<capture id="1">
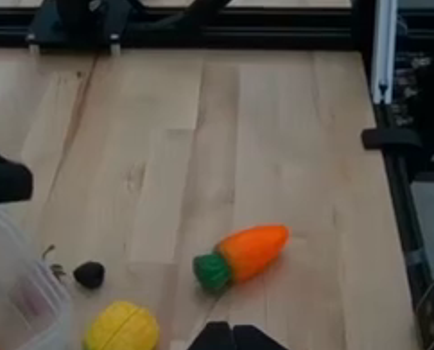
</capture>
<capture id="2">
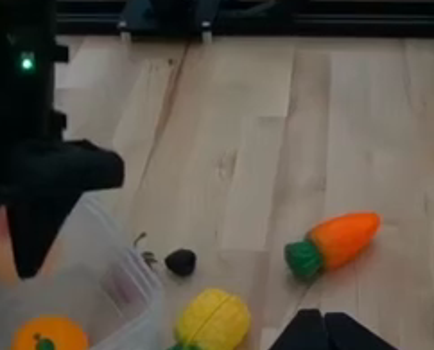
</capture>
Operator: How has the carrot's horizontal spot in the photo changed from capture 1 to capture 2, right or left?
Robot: right
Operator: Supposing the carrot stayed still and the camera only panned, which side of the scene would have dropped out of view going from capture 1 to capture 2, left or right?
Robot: right
